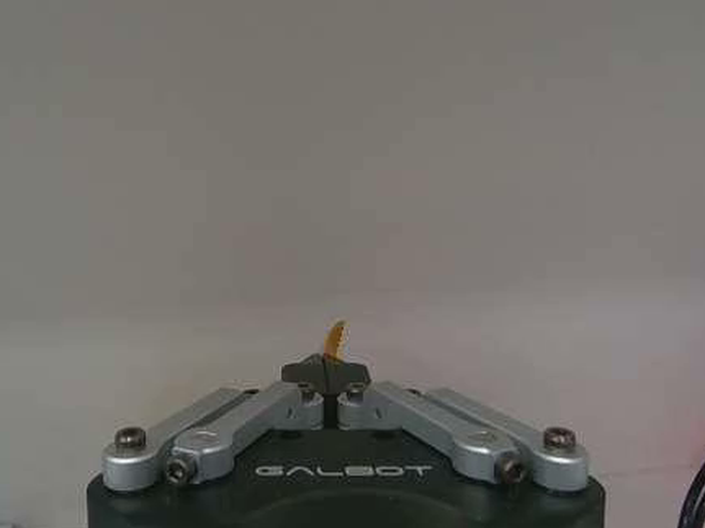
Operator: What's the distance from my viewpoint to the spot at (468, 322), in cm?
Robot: 34.9 cm
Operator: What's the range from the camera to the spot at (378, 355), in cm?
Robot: 34.5 cm
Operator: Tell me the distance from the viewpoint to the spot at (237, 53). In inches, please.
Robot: 10.7 in
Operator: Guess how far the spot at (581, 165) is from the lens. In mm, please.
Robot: 328 mm
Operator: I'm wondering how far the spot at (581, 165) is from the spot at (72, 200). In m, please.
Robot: 0.247 m
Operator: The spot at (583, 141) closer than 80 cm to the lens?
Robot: Yes
